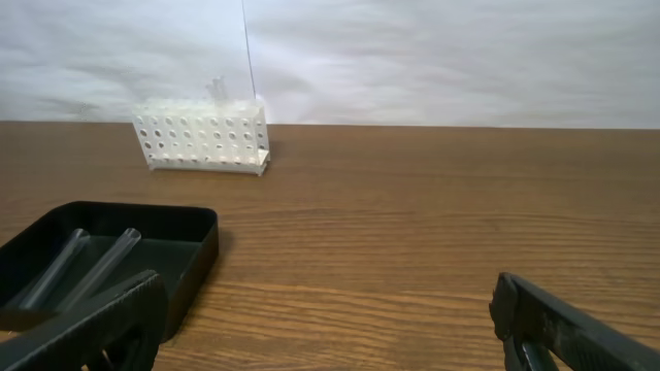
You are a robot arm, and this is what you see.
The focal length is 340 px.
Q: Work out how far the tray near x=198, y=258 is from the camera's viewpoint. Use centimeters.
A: 29.5 centimeters
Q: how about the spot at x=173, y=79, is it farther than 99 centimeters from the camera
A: nope
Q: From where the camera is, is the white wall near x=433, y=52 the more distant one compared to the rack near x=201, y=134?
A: yep
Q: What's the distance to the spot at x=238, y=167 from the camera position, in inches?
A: 18.9 inches
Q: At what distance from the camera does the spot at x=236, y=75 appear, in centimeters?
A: 59.8 centimeters
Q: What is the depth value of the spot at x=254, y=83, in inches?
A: 23.7 inches
